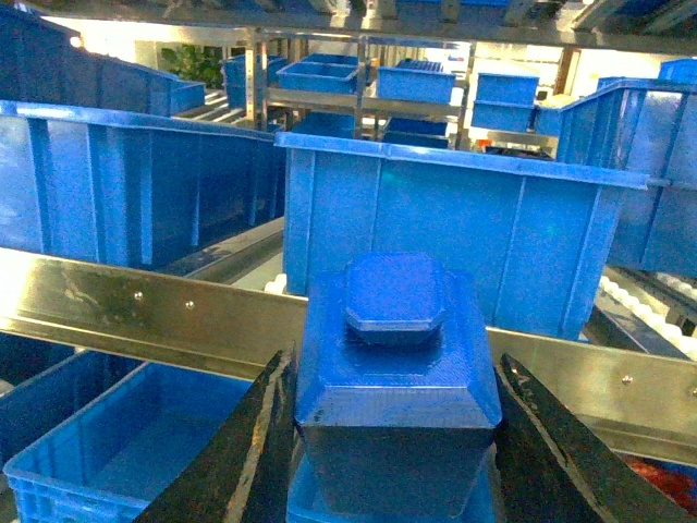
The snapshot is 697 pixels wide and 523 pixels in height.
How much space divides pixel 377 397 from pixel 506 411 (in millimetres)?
24

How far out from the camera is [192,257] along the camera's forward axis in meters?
0.540

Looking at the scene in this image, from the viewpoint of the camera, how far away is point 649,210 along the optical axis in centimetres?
77.9

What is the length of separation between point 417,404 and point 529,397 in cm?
2.0

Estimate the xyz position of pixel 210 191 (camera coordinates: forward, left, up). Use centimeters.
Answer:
(58.2, 19.6, 10.6)

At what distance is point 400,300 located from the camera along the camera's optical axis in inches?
3.07

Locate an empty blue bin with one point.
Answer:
(120, 446)

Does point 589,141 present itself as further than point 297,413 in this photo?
Yes

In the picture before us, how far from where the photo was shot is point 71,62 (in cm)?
92.3

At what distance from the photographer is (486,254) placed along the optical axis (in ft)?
1.387

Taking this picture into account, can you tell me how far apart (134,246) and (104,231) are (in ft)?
0.103

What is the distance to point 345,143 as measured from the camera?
1.334ft

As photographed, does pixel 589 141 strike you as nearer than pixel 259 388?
No

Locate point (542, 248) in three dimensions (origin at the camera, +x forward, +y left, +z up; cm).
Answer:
(41.4, -17.3, 2.1)

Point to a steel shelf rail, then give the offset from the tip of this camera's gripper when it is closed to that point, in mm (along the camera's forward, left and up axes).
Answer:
[163, 312], offset (339, 204, -18)

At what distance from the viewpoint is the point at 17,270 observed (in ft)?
1.475

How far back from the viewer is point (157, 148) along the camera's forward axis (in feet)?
1.497

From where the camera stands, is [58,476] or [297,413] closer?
[297,413]

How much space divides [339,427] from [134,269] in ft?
1.369
